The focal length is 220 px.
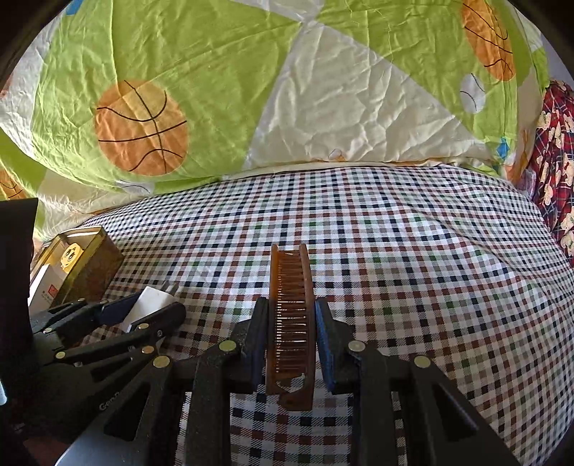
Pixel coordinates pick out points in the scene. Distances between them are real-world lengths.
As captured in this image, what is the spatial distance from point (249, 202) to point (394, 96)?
0.757 ft

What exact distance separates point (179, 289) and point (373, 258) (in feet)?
0.562

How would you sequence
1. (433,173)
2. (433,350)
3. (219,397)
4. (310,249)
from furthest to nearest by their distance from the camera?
1. (433,173)
2. (310,249)
3. (433,350)
4. (219,397)

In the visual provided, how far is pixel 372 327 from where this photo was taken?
133 mm

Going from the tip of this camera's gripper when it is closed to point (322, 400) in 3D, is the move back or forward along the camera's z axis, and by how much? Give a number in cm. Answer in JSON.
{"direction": "back", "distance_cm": 2.5}

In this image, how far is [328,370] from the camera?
2.77 inches

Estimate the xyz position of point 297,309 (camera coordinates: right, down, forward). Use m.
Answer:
(0.004, 0.033, 0.112)

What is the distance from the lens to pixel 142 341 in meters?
0.097

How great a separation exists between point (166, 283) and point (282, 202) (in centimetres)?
15.3

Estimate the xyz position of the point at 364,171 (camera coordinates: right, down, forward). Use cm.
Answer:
(10.0, -10.1, 27.1)

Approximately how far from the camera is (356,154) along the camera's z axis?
0.270m

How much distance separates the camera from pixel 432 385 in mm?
52

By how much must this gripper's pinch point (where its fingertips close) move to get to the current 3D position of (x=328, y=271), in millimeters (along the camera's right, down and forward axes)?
(29, -17, 42)

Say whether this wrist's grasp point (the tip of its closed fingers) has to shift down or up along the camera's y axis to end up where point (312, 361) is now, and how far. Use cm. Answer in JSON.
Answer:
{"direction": "down", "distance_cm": 1.8}

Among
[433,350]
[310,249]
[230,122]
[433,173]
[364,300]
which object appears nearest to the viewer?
[433,350]

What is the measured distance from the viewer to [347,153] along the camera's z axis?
10.64 inches

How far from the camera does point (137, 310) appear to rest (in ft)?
0.460

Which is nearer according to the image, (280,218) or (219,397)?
(219,397)

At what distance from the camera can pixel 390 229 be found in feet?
0.641

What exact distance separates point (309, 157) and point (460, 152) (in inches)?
9.69

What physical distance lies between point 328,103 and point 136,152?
10.31 inches

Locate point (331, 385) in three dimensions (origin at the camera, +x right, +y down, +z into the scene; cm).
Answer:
(1.5, 4.8, 6.5)

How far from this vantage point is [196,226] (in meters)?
0.241

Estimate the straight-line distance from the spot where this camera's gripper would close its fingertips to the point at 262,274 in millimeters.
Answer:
56

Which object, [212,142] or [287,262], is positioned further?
[212,142]

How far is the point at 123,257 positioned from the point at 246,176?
0.668ft

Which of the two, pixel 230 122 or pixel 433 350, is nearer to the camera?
pixel 433 350
